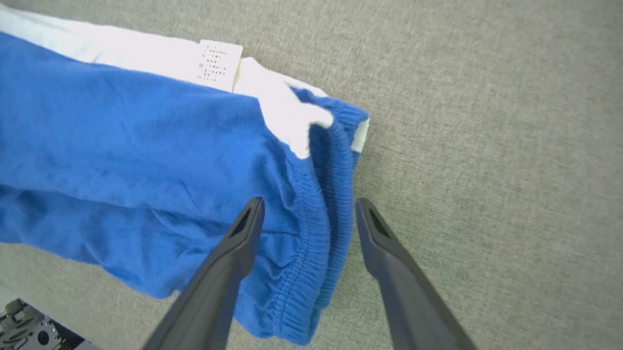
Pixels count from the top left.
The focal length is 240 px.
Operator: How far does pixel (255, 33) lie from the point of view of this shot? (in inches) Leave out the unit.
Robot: 5.9
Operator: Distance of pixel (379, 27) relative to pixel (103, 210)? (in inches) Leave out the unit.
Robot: 7.9
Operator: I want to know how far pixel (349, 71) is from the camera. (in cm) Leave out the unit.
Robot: 14.3
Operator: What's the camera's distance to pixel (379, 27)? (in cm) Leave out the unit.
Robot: 14.6
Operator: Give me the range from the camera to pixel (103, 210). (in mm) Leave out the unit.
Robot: 142
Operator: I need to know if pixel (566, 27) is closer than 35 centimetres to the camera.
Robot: Yep.
